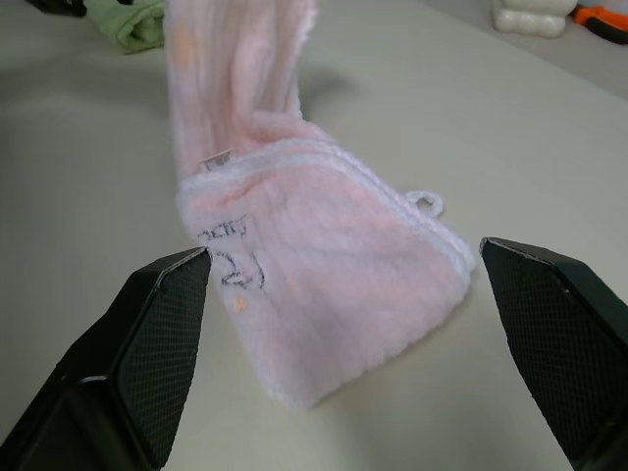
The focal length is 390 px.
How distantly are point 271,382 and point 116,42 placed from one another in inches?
15.96

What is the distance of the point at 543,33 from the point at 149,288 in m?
0.614

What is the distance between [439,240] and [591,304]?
0.168 metres

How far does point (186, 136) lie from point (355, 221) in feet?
0.402

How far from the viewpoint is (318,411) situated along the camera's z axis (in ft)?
0.585

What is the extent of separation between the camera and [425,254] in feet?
0.729

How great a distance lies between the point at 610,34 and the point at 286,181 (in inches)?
21.14

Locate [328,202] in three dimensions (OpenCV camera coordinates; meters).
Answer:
(0.011, -0.018, 0.246)

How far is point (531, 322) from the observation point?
0.262ft

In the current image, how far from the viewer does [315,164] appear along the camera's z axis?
0.258 metres

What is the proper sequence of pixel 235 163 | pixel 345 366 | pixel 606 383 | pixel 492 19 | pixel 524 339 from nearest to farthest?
pixel 606 383 < pixel 524 339 < pixel 345 366 < pixel 235 163 < pixel 492 19

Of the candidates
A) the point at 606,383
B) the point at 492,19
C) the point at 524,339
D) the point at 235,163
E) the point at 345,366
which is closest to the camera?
the point at 606,383

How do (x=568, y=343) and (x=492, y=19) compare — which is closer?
(x=568, y=343)

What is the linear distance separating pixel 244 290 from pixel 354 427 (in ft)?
0.281

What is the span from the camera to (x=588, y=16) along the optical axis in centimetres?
54.1

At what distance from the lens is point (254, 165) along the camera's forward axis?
260mm

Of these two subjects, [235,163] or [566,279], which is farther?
[235,163]

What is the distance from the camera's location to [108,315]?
0.214 feet

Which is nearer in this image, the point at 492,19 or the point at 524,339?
the point at 524,339

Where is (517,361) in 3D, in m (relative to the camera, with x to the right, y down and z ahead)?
(0.046, 0.029, 0.085)

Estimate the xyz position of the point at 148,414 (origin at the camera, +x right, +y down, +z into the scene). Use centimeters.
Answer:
(-2.7, 3.1, 6.4)

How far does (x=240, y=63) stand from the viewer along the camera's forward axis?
10.02 inches

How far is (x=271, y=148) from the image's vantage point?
10.55 inches
